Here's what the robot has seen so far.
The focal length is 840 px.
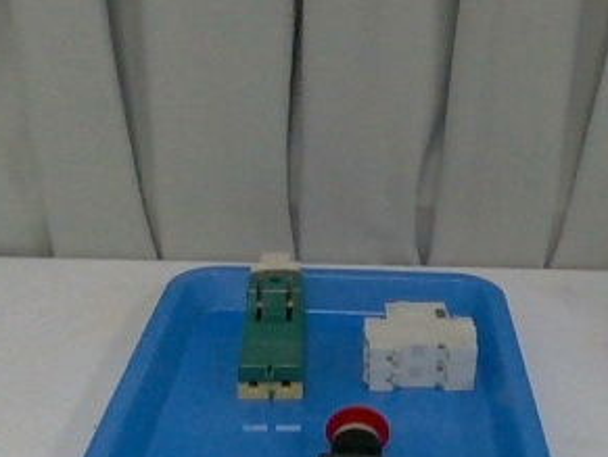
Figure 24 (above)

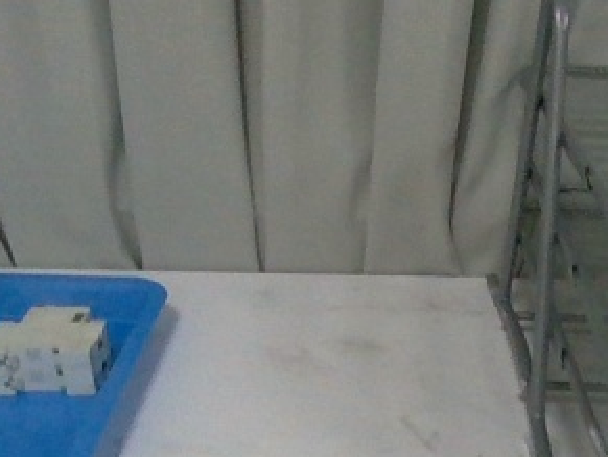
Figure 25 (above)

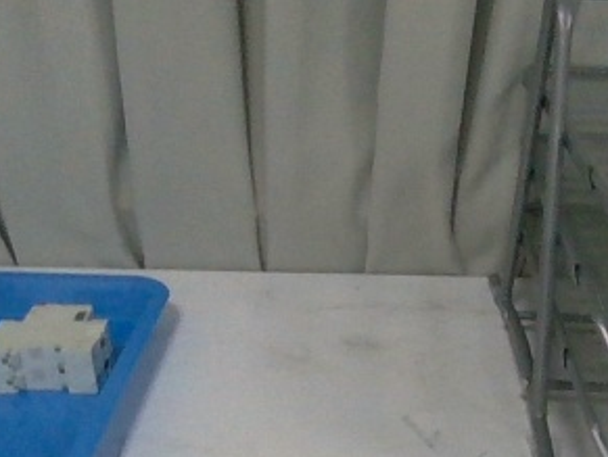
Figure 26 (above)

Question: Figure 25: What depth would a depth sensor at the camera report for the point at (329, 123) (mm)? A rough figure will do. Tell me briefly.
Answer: Estimated at 690 millimeters.

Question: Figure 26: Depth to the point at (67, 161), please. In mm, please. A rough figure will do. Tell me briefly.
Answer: Depth: 717 millimeters.

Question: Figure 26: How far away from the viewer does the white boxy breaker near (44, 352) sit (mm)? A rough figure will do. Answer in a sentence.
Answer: It's about 571 millimeters away.

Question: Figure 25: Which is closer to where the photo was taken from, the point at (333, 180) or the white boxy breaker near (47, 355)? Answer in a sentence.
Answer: Pretty sure it's the white boxy breaker near (47, 355).

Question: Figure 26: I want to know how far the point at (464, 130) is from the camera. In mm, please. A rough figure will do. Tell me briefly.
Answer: Close to 690 millimeters.

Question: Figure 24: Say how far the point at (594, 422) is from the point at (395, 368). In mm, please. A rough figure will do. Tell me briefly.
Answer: Roughly 141 millimeters.

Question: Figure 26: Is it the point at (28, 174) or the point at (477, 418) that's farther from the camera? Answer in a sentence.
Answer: The point at (28, 174) lies farther out.

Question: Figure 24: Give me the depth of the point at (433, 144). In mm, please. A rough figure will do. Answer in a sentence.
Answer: The depth is 699 millimeters.

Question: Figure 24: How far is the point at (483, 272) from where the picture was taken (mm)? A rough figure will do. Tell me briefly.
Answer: Maybe 737 millimeters.

